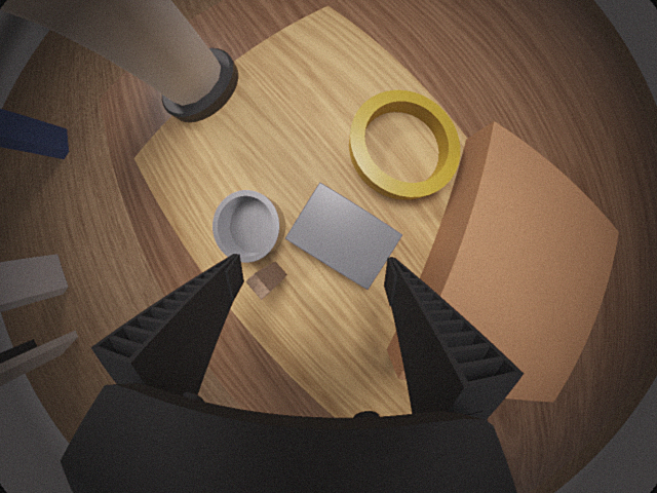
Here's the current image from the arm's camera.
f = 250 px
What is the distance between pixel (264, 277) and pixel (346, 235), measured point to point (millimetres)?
around 72 mm

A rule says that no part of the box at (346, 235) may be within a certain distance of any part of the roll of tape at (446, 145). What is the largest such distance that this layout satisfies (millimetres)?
around 23 mm

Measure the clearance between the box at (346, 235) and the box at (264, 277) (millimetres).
around 26 mm

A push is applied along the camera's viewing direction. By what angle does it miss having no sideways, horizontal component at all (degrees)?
around 5 deg

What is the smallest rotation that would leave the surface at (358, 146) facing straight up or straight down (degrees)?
around 1 deg

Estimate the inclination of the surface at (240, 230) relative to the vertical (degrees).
around 90 deg

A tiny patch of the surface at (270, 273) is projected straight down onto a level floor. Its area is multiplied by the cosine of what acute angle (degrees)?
around 90 deg

